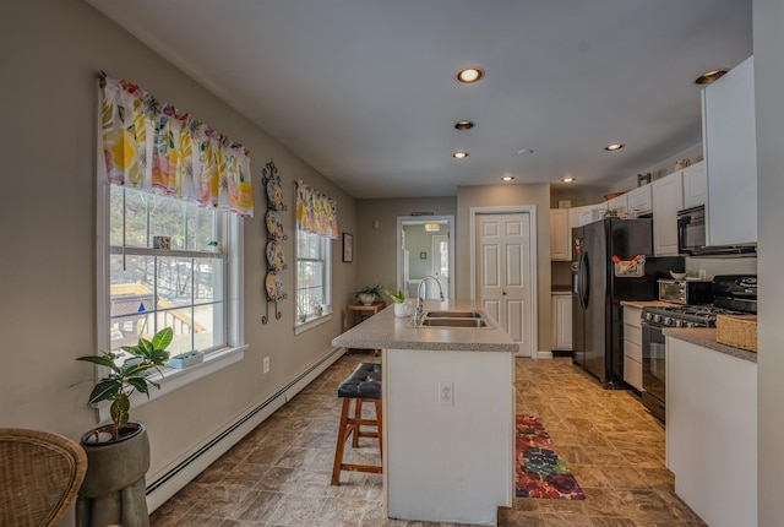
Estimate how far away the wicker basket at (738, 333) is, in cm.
146.8
